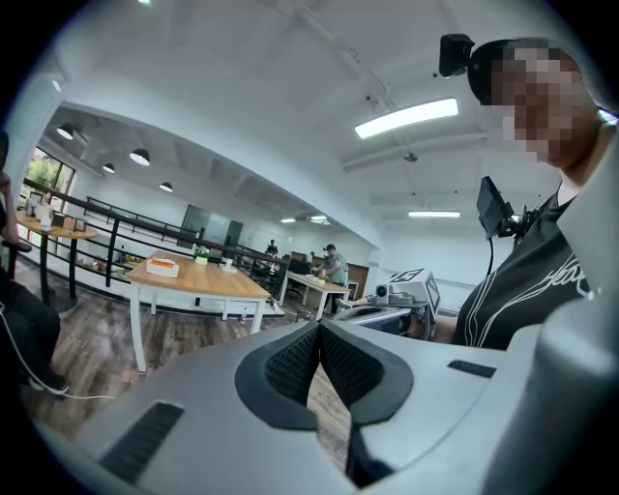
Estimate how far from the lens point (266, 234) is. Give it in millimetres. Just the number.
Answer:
7573
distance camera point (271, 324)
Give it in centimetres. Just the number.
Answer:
218.8
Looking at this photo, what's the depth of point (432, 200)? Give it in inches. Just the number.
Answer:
134.9
